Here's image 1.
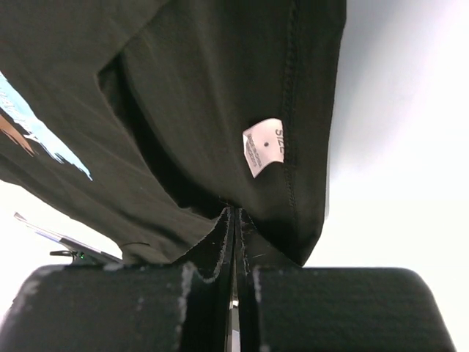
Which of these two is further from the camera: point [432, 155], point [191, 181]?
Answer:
point [191, 181]
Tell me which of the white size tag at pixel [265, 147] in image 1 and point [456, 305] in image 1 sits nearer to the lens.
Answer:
the white size tag at pixel [265, 147] in image 1
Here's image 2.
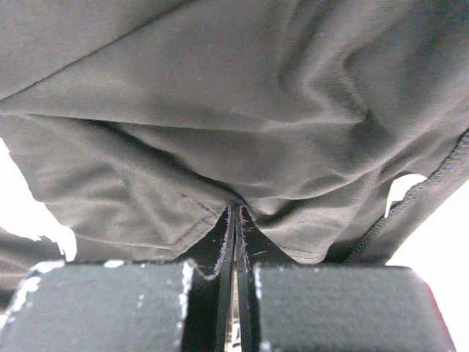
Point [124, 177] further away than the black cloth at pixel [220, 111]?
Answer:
yes
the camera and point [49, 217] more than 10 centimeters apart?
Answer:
yes
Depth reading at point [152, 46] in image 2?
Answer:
about 8.0 centimeters
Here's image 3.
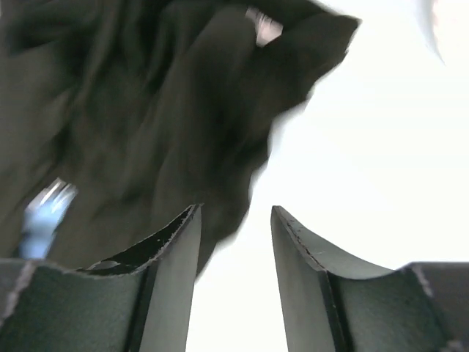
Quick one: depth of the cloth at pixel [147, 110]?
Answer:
about 20.5 centimeters
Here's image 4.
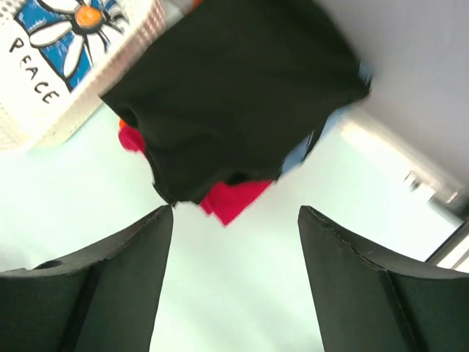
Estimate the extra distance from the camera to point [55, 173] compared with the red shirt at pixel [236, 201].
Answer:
about 11.3 centimeters
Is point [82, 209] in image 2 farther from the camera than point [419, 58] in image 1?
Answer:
yes
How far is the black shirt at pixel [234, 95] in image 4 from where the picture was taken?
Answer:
about 26.4 centimeters
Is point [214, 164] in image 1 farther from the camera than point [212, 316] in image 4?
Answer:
no
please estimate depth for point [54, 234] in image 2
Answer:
about 16.5 centimeters
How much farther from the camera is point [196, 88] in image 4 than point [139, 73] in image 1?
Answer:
13.0 centimeters
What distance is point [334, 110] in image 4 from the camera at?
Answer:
about 29.1 centimeters
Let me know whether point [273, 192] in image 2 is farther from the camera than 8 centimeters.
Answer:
yes
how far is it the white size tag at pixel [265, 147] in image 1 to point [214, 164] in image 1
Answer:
about 4.3 centimeters
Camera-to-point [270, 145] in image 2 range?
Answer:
about 11.8 centimeters
